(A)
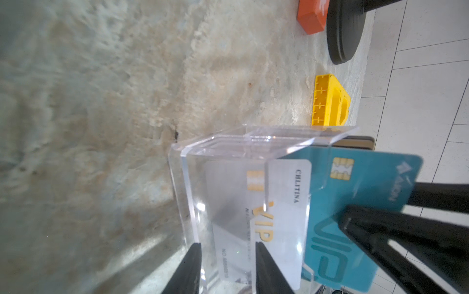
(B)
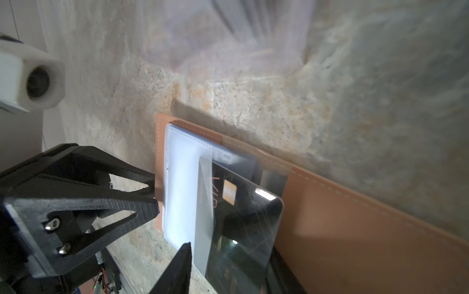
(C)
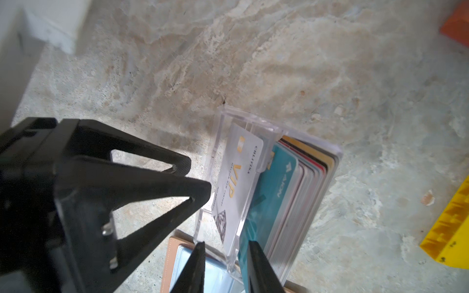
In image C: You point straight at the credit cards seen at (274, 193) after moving 3 cm to the right and 3 cm up.
